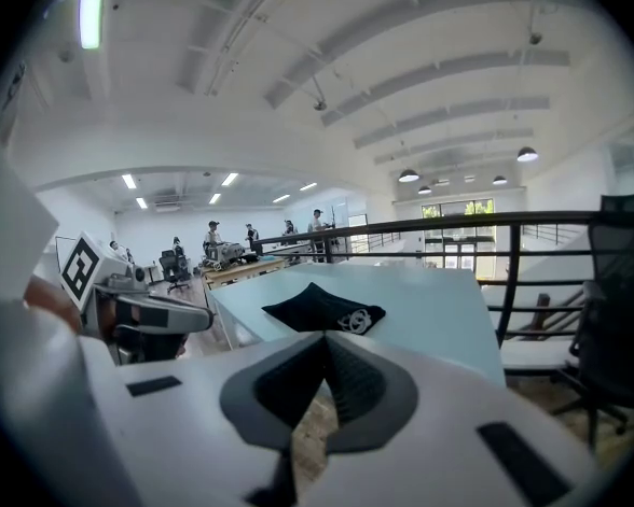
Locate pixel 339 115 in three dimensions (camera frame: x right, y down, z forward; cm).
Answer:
(49.3, -334.6, 320.2)

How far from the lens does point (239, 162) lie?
2398 millimetres

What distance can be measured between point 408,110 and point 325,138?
232.9 centimetres

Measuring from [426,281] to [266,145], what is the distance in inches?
132.33

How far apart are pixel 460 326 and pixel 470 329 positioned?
27 millimetres

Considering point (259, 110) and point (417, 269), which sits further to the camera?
point (259, 110)

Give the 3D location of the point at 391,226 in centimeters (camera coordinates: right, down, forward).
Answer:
(52.3, -18.9, 106.2)

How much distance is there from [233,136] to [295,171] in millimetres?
1412

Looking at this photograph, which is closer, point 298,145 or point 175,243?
point 298,145

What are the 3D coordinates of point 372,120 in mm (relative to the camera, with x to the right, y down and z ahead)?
(1436, -3575, 3448)

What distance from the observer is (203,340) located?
157.4 centimetres

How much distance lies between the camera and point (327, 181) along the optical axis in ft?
13.415

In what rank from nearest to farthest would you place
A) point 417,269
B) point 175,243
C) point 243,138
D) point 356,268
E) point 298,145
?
point 417,269 → point 356,268 → point 243,138 → point 298,145 → point 175,243

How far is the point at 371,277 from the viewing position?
2.711 feet

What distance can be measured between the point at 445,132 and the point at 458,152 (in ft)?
4.501

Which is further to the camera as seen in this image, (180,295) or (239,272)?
(180,295)

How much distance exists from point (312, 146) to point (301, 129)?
1.583 ft

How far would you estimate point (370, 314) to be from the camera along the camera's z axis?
40.7 cm

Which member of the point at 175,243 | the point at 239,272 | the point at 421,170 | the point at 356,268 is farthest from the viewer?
the point at 421,170

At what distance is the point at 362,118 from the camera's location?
3419mm

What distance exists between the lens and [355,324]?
14.60 inches

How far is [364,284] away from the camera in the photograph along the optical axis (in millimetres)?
723

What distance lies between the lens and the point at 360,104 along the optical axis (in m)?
2.785
